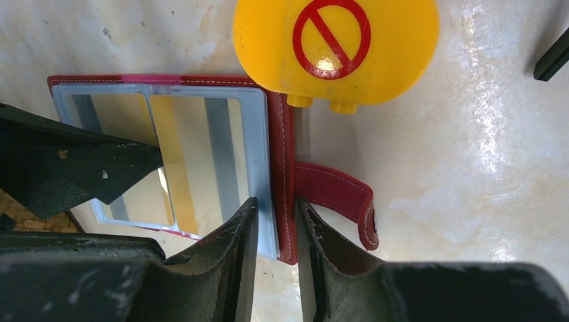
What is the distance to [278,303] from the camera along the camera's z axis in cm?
19.3

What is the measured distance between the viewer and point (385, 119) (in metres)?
0.12

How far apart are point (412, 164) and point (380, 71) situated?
5.6 cm

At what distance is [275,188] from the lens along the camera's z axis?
15.0 centimetres

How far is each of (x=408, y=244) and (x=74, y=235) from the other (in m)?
0.14

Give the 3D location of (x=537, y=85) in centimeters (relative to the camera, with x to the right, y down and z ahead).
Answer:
(8.9, -2.7, 10.0)

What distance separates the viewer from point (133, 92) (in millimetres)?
155

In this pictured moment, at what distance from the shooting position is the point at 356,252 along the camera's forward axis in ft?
0.26

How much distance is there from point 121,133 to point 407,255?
0.563 ft

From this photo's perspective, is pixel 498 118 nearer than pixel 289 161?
Yes

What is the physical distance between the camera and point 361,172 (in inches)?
5.35

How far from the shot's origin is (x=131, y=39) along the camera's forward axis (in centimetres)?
15.0

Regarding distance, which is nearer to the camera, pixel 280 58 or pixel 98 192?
pixel 280 58

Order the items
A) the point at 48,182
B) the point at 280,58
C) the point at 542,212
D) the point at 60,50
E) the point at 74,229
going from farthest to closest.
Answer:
the point at 74,229, the point at 60,50, the point at 48,182, the point at 542,212, the point at 280,58

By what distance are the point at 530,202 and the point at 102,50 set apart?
0.719ft

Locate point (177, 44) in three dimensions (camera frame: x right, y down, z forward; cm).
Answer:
(-5.3, -5.8, 14.2)

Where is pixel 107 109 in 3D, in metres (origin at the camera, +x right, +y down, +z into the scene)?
(-0.101, -0.031, 0.164)

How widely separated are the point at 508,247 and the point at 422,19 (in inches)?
4.29

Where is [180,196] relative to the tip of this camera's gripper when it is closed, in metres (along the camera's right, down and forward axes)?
(-0.059, 0.000, 0.026)

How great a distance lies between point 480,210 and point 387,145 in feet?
0.16

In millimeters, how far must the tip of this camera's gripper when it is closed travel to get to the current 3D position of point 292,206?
9

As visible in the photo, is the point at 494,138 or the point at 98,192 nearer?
the point at 494,138

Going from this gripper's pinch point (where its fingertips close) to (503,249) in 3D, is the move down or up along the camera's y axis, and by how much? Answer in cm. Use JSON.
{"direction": "down", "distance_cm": 1.8}

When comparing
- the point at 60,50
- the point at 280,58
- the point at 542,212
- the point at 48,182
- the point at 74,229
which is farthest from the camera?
the point at 74,229

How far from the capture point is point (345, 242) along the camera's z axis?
89 mm

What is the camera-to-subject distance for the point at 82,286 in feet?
0.10

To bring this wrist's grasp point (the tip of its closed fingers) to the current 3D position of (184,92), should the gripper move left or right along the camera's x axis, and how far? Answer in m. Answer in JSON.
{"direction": "left", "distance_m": 0.046}
